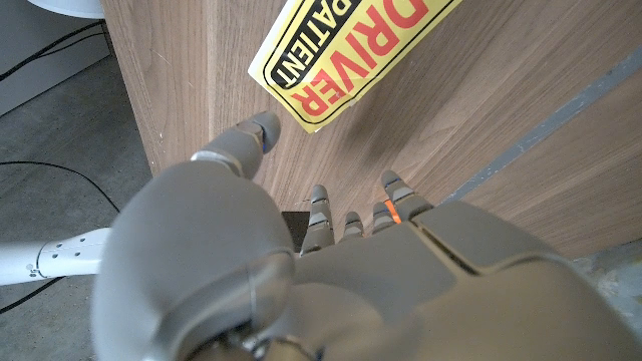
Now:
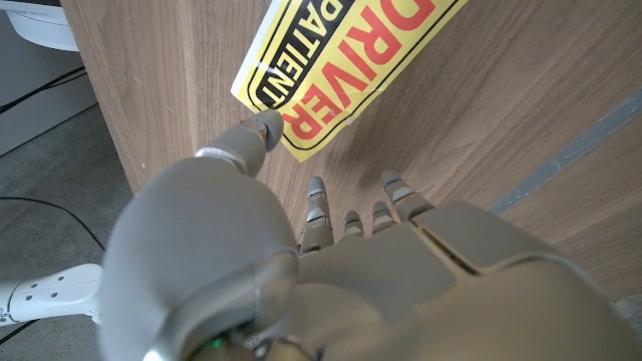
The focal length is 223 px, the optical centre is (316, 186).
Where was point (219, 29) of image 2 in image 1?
[241, 16]
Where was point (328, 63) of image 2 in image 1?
[336, 52]
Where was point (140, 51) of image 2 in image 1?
[167, 31]
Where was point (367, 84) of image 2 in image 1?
[368, 72]
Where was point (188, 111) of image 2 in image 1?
[207, 87]
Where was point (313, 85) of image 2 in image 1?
[322, 70]
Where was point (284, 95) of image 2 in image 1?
[295, 78]
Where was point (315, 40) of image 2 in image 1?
[326, 31]
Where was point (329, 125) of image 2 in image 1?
[334, 105]
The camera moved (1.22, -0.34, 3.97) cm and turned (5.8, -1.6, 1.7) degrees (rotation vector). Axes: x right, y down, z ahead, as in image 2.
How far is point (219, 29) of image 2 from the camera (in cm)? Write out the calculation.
Match in image 1: (241, 16)
Lens distortion: small, but non-square pixels can throw off triangulation
Depth by eye: about 18.4 cm
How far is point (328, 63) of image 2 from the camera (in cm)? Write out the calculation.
Match in image 1: (336, 52)
Lens distortion: small, but non-square pixels can throw off triangulation
Depth by eye: about 18.6 cm
